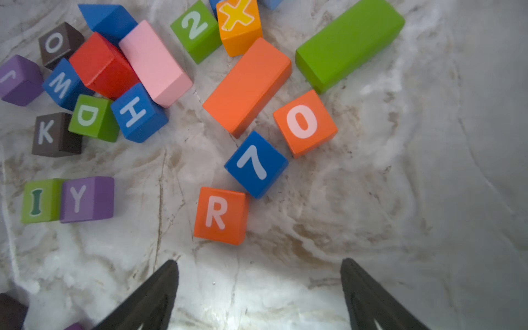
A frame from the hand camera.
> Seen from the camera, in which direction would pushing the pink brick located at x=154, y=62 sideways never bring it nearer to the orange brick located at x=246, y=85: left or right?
Left
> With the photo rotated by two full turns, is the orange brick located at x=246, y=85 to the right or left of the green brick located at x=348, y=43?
Left
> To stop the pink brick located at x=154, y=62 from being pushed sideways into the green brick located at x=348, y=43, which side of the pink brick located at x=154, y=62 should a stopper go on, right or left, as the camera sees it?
Right
